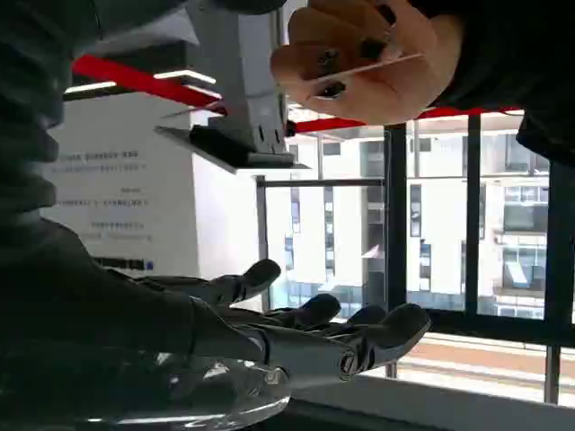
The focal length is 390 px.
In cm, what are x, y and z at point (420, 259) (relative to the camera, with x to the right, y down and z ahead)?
(121.1, 39.5, 343.4)

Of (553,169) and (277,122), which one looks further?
(553,169)

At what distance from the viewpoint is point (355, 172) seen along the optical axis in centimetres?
383.8

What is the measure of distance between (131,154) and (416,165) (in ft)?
7.968

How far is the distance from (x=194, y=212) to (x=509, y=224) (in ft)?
8.359

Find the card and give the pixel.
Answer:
[355,71]

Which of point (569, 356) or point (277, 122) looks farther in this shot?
point (569, 356)

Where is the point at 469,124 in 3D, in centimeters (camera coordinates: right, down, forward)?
(153.9, -77.2, 316.8)

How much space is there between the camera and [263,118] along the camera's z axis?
1.301 meters

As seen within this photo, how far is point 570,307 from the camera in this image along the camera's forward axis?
2.759 metres

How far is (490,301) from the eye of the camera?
3136 mm

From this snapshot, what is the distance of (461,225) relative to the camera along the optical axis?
127.76 inches

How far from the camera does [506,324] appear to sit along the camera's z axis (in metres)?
3.011

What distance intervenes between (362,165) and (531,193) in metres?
1.508

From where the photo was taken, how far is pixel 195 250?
3117mm

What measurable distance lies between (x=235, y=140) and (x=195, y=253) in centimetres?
202.8

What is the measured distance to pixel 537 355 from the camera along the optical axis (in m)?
3.057
